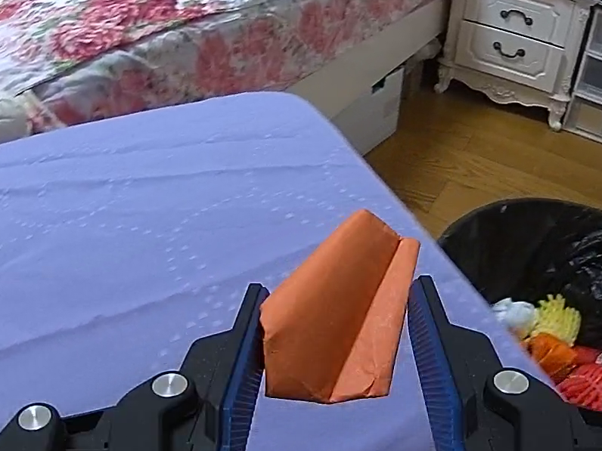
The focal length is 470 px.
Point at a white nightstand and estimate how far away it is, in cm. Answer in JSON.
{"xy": [521, 36], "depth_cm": 155.5}
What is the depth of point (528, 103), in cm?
168.5
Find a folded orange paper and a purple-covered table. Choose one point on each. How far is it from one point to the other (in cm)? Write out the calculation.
Folded orange paper: pixel (336, 316), depth ~ 10.9 cm
Purple-covered table: pixel (29, 278), depth ~ 21.2 cm
Offset in the image plane ~ 17.2 cm
Depth offset = 21.2 - 10.9 = 10.3 cm
Total distance = sqrt(offset in the image plane**2 + depth offset**2) = sqrt(17.2**2 + 10.3**2) = 20.0 cm
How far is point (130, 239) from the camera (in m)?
0.244
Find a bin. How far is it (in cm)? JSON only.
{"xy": [597, 255], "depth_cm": 40.0}
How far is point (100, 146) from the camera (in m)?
0.316
